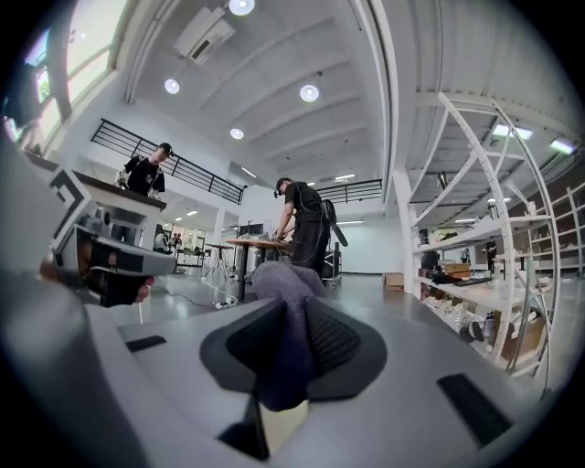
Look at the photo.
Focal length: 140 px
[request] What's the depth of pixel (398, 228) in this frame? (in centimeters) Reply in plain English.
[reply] Along the camera's viewing axis, pixel (398, 228) is 469.9 cm out.
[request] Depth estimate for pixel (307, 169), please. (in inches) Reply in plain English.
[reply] From where the picture was taken, pixel (307, 169) is about 293.7 in away.
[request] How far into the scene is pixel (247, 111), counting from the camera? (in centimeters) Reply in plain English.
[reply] The estimated depth of pixel (247, 111) from the camera is 418.1 cm.
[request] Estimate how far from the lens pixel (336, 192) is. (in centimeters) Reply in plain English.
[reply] Seen from the camera, pixel (336, 192) lies at a depth of 550.1 cm.
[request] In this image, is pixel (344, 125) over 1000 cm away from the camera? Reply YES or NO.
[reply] NO
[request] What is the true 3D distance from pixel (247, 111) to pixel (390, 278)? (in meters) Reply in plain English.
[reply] Pixel (247, 111) and pixel (390, 278) are 6.811 m apart.
